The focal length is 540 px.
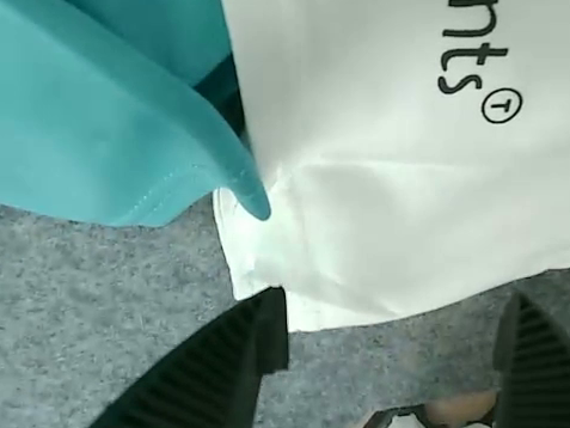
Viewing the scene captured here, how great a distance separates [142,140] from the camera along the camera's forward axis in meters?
0.116

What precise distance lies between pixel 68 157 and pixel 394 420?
0.185 m

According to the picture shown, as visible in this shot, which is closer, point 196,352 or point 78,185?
point 196,352

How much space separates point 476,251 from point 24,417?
193mm

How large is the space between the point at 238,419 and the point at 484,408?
0.184 meters

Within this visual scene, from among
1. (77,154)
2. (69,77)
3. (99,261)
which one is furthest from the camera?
(99,261)

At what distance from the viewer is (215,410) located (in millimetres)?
93

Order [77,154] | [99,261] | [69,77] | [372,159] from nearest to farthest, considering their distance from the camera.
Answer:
[69,77]
[77,154]
[372,159]
[99,261]

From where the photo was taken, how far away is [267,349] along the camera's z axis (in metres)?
0.118

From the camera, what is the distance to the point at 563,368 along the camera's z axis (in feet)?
0.311

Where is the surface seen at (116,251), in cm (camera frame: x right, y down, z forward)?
(-5.7, 1.3, 18.7)

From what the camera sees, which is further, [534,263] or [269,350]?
[534,263]

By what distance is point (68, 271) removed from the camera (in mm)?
191

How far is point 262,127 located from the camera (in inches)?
5.75

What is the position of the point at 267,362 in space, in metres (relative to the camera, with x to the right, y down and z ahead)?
(-0.004, 0.032, 0.118)

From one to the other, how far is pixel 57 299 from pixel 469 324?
0.154 meters

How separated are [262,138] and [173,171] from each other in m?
0.027

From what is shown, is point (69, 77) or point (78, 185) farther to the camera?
point (78, 185)

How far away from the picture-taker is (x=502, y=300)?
204 mm

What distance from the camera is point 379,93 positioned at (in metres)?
0.145

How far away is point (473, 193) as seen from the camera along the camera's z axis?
0.555ft

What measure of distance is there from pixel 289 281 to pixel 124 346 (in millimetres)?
73

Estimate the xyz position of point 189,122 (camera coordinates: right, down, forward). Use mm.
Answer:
(-19, -18, 109)
